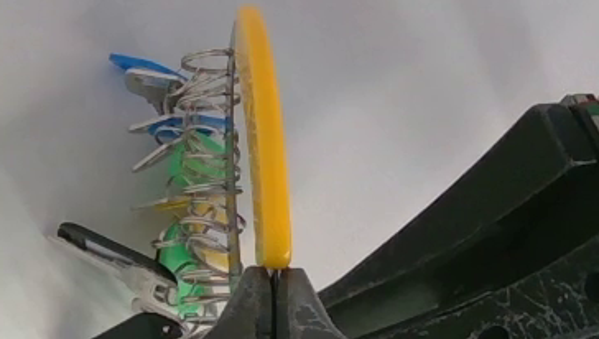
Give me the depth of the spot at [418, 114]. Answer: Roughly 416 mm
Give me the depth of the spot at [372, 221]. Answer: Roughly 375 mm
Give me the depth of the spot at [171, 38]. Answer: Roughly 314 mm
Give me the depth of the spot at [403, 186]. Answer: Roughly 396 mm
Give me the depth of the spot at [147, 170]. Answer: Roughly 294 mm
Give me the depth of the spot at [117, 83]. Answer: Roughly 292 mm
